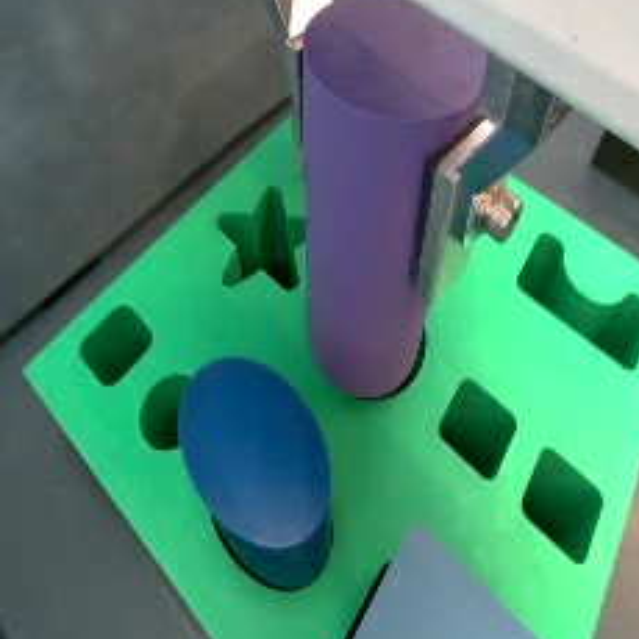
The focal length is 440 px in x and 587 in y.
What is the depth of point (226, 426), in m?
0.123
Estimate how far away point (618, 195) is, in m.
0.325
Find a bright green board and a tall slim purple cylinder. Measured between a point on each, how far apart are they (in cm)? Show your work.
Bright green board: at (545, 393), depth ~ 19.4 cm
Tall slim purple cylinder: at (387, 84), depth ~ 12.4 cm
Gap in the image plane ~ 10.9 cm
Depth gap = 19.4 - 12.4 = 7.0 cm
Total distance = sqrt(gap in the image plane**2 + depth gap**2) = sqrt(10.9**2 + 7.0**2) = 13.0 cm
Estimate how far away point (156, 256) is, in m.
0.221
